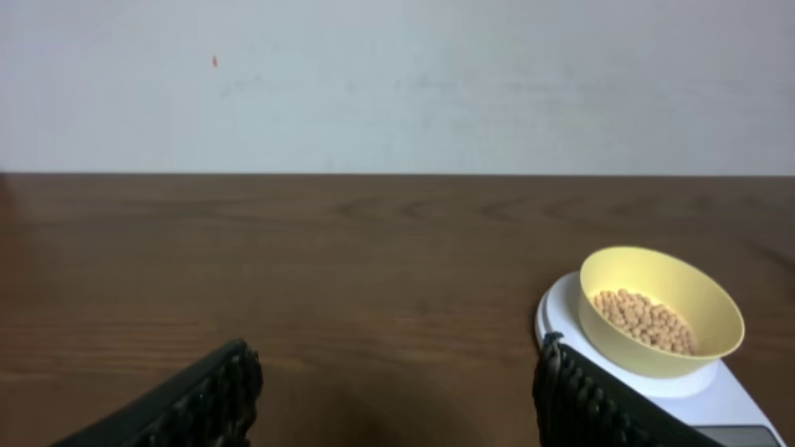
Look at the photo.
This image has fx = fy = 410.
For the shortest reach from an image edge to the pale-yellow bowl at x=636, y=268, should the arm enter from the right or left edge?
right
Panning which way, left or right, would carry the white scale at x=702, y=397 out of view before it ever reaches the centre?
left
